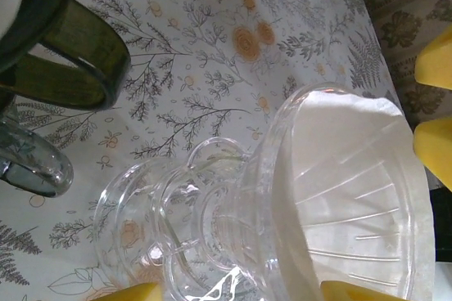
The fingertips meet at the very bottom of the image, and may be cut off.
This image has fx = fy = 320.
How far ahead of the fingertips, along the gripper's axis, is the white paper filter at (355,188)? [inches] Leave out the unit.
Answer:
2.7
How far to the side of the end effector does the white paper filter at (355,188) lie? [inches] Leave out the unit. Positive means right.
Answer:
2.2
